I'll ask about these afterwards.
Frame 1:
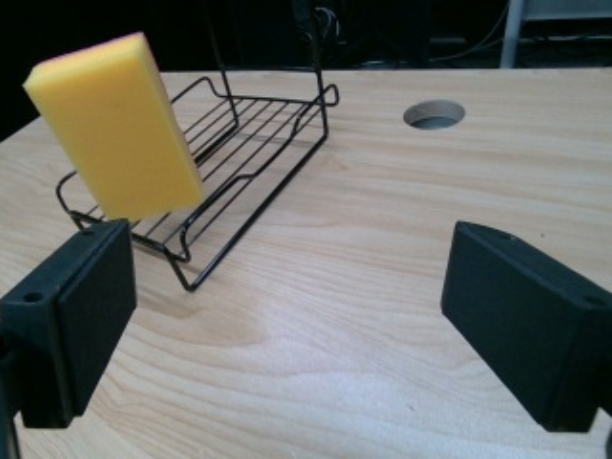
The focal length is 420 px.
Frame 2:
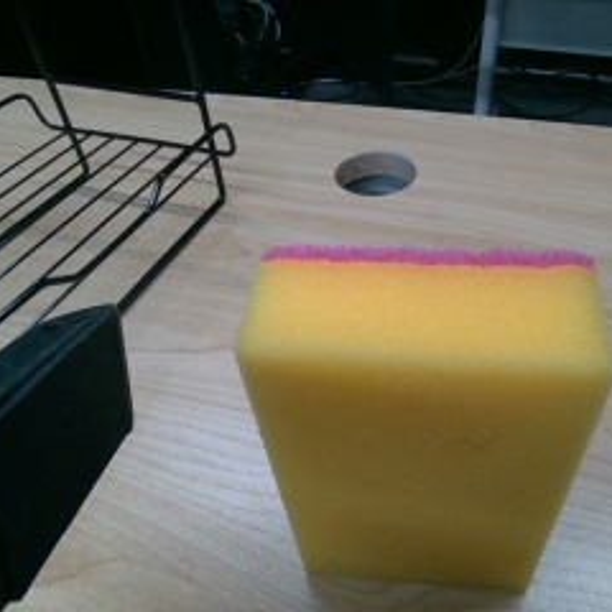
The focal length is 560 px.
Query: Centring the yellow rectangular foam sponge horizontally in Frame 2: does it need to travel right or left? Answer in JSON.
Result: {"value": "left"}
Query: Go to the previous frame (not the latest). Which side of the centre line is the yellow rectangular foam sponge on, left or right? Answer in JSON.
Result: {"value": "left"}
